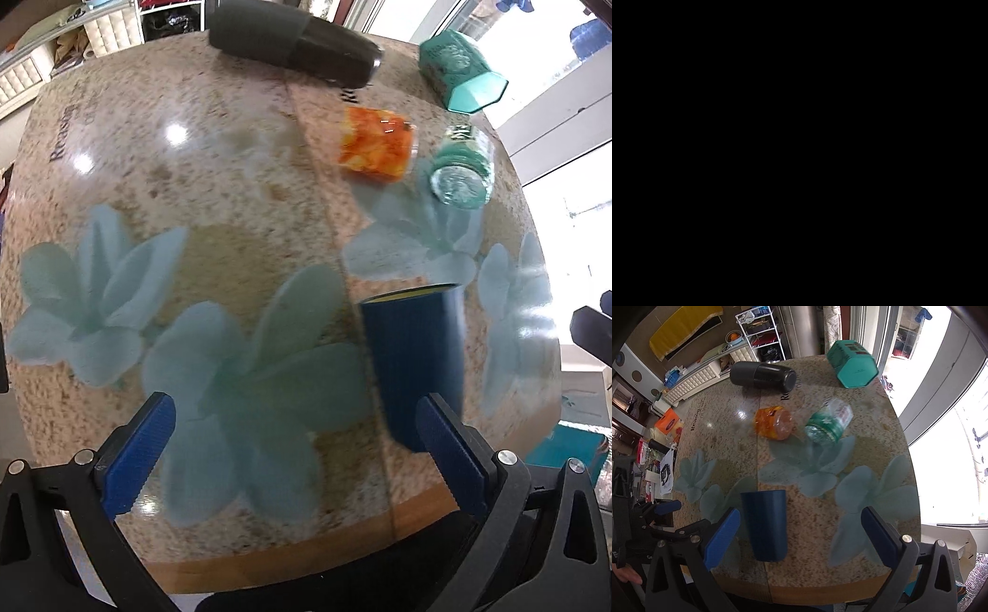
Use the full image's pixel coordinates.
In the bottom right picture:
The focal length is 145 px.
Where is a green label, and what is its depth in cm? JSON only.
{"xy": [828, 425], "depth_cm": 21.9}
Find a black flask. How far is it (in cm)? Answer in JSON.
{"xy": [763, 377], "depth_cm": 27.9}
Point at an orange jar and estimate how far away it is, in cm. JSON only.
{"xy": [774, 422], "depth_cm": 23.6}
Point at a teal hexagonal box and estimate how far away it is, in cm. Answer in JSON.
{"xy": [853, 367], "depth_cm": 24.0}
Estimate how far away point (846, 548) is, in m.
0.222
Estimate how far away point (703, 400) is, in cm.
39.3
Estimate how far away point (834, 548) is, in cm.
22.6
